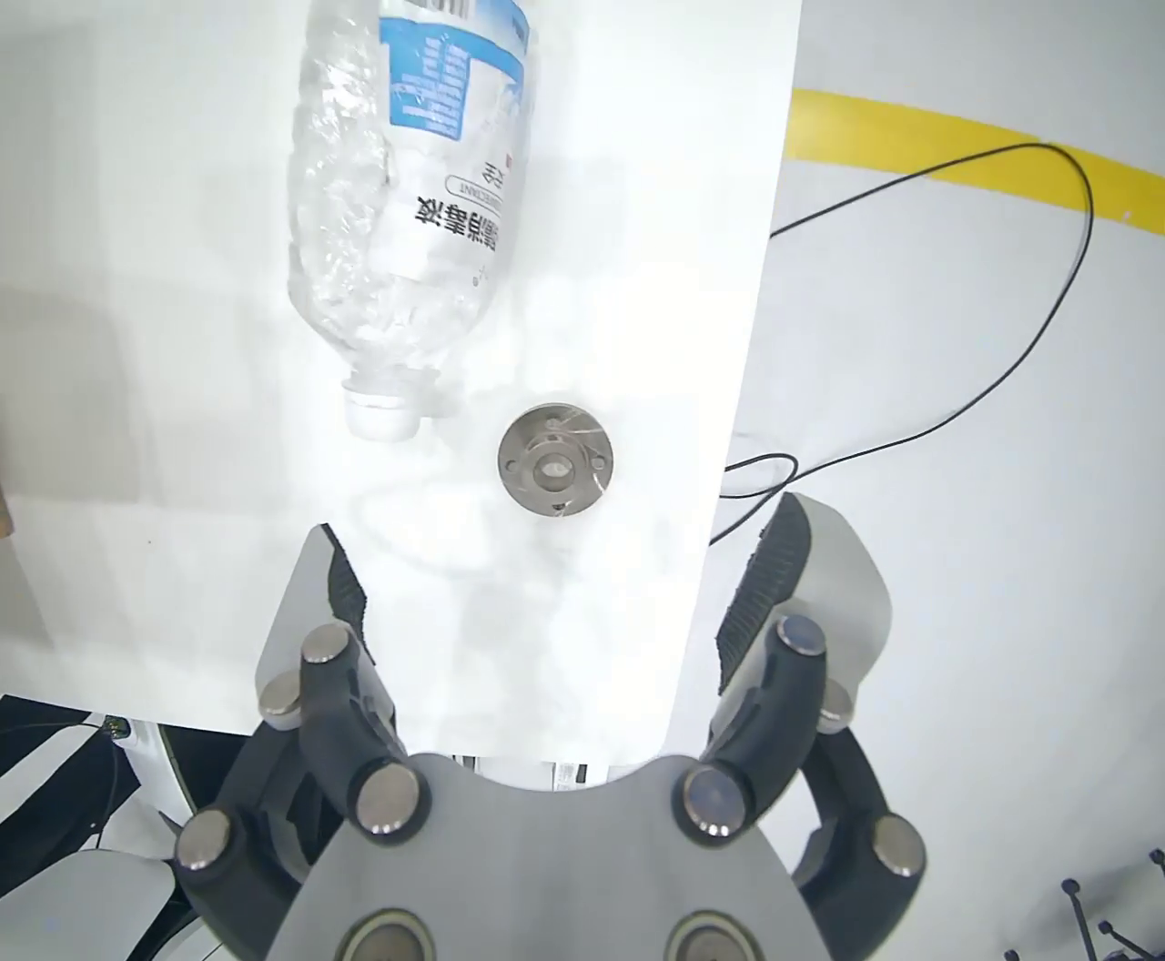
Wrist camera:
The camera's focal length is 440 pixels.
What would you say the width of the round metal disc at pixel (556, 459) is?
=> ~5.6 centimeters
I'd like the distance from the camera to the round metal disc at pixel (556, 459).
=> ~21.2 centimeters
